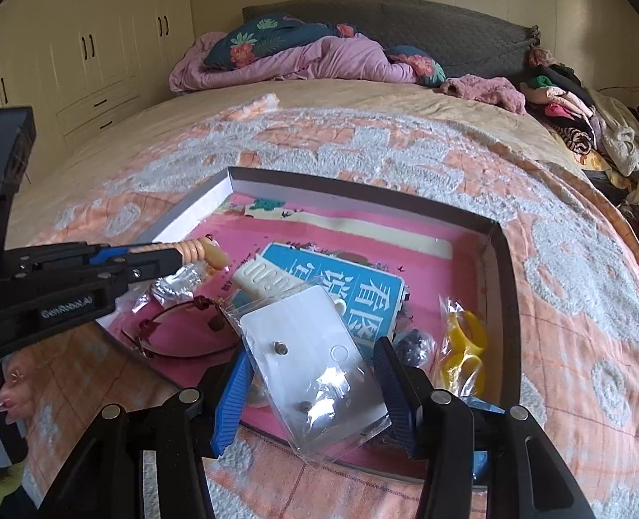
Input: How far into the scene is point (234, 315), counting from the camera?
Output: approximately 118 mm
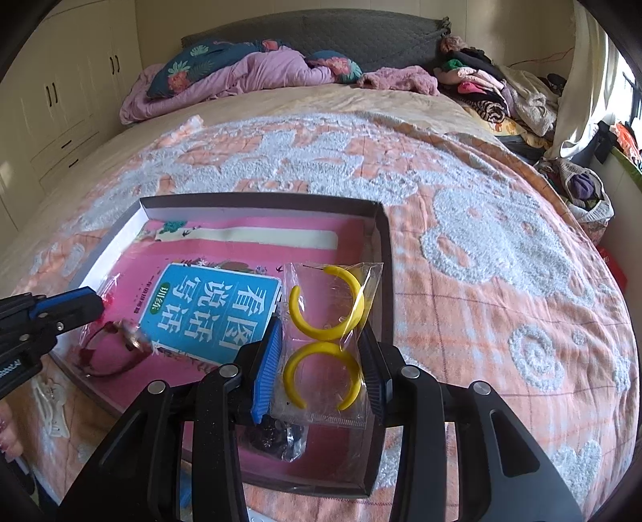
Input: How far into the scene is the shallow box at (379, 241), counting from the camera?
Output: approximately 207 mm
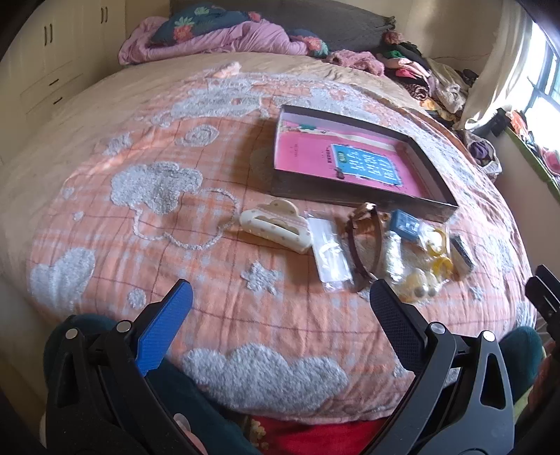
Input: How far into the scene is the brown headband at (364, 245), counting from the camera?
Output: approximately 250 mm
